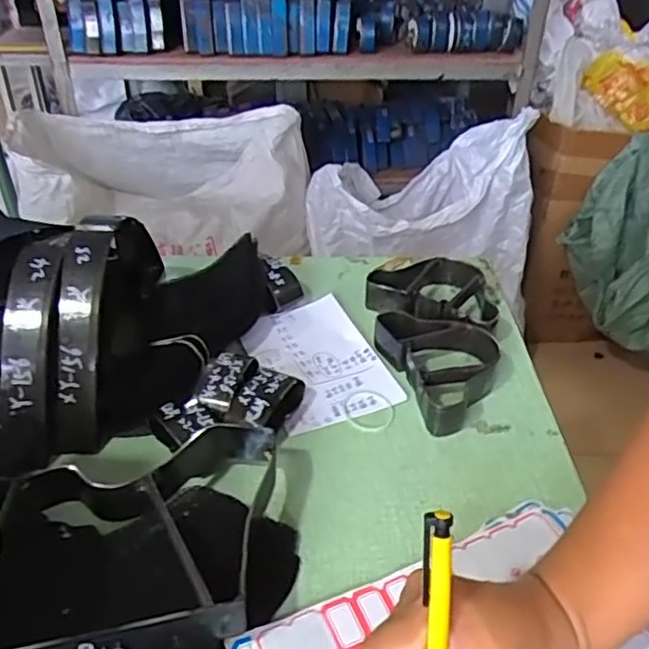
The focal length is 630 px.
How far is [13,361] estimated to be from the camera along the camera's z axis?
51.5cm

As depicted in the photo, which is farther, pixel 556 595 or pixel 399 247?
pixel 399 247

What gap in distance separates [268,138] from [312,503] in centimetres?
99.9

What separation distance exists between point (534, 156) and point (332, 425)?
1187mm

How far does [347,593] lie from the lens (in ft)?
1.23

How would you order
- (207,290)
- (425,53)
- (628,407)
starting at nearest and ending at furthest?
(207,290)
(425,53)
(628,407)

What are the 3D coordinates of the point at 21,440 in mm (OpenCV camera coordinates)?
(-212, 81, 443)

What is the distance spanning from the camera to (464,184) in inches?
56.01

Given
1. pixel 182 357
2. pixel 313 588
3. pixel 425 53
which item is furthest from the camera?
pixel 425 53

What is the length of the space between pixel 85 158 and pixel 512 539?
1.19m

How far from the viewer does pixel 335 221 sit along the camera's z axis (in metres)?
1.39

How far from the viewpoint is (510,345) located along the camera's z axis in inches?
22.54

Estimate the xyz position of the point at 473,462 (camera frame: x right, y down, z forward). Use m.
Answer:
(0.109, 0.101, 0.463)

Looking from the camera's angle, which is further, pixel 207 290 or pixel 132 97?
pixel 132 97

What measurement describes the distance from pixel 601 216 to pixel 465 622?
4.227 feet

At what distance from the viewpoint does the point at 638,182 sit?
4.514ft

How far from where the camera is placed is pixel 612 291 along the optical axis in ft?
4.60

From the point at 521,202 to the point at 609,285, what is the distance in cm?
27.5

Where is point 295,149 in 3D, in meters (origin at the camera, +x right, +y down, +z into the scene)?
(-0.062, -0.372, 1.350)

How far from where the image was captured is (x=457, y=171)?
1450mm

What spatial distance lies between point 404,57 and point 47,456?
126.0 centimetres

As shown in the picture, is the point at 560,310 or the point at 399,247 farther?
the point at 560,310

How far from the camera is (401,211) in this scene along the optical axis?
1.51 metres
